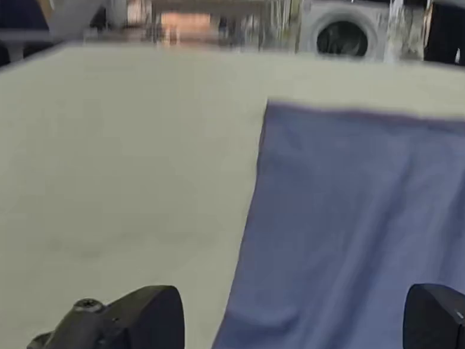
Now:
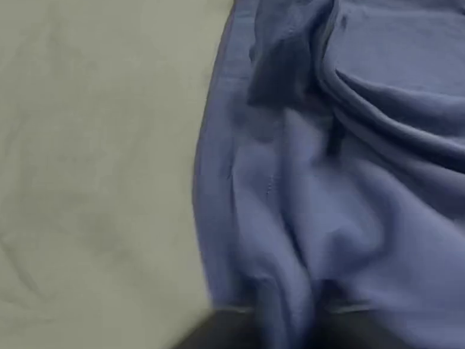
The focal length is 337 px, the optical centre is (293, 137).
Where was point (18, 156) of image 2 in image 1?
[175, 164]
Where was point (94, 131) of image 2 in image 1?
[210, 160]
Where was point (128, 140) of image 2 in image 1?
[227, 163]
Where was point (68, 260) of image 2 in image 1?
[210, 191]
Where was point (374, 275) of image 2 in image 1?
[317, 195]
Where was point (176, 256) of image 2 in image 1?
[252, 191]
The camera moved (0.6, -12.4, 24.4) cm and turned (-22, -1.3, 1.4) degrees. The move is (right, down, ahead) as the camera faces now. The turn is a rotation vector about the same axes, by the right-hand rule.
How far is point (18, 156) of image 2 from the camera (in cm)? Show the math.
In image 1: (175, 164)
Lens distortion: too large to triangulate
Estimated depth: about 13.6 cm
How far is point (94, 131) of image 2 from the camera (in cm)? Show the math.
In image 1: (210, 160)
Lens distortion: too large to triangulate
Estimated depth: about 15.2 cm
